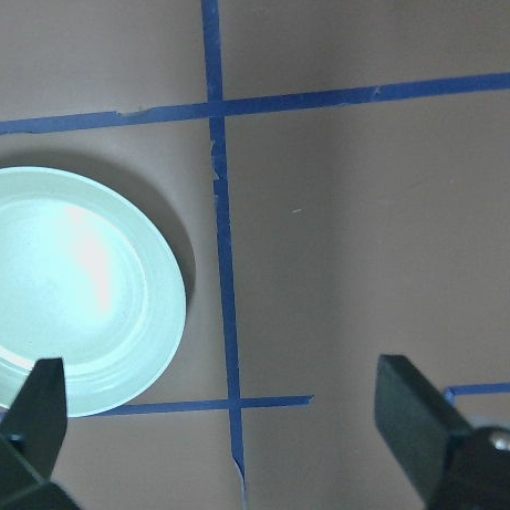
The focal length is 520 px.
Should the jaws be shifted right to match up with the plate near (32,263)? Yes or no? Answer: no
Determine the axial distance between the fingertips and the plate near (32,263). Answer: 20.6 centimetres
